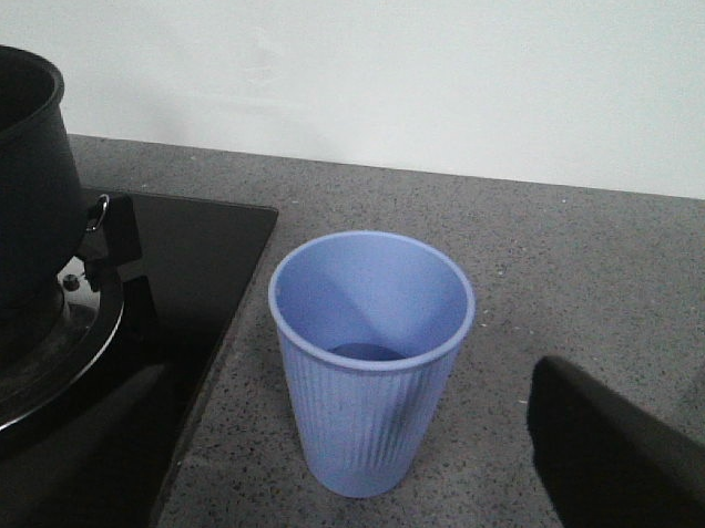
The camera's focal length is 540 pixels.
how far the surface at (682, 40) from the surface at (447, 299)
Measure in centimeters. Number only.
37
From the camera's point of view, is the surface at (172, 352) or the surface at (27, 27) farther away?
surface at (27, 27)
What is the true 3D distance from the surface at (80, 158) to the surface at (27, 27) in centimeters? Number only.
12
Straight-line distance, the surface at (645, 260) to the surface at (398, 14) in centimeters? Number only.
29
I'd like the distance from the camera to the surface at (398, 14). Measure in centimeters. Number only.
46
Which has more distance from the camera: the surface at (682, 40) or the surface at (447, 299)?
surface at (682, 40)
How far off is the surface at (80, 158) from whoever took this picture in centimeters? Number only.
50
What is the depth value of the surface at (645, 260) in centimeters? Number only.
44
